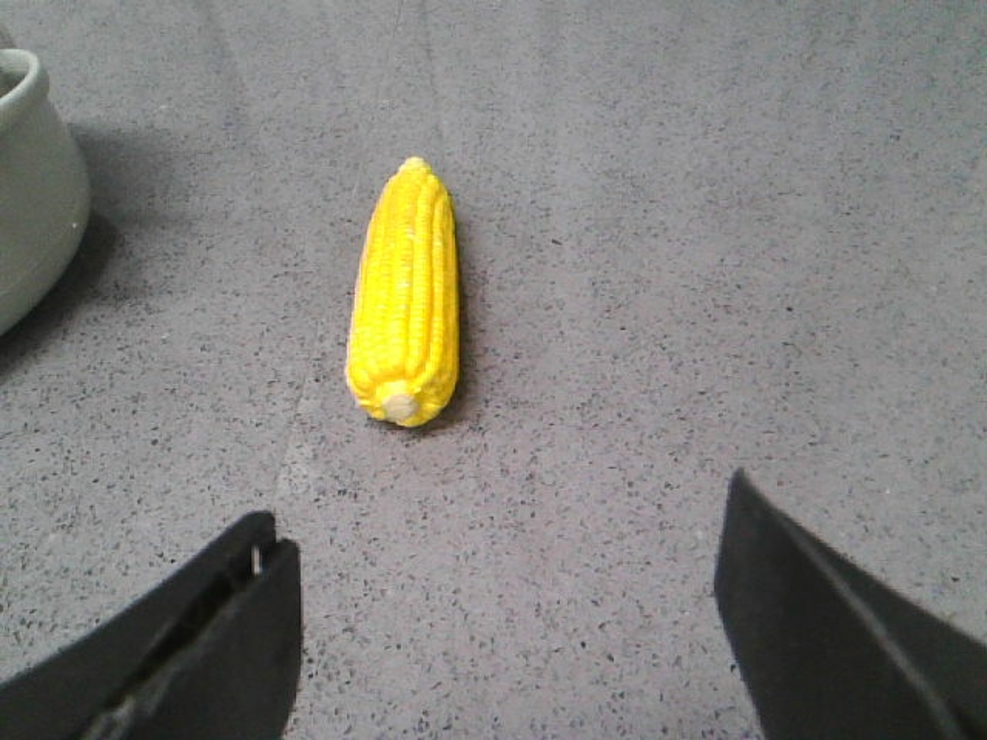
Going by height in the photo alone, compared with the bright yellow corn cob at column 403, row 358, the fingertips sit lower.
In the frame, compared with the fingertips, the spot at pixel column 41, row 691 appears lower.
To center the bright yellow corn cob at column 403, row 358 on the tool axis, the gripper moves 1.6in left and 1.6in down.
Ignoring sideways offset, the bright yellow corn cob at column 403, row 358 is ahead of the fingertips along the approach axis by 7.6in.
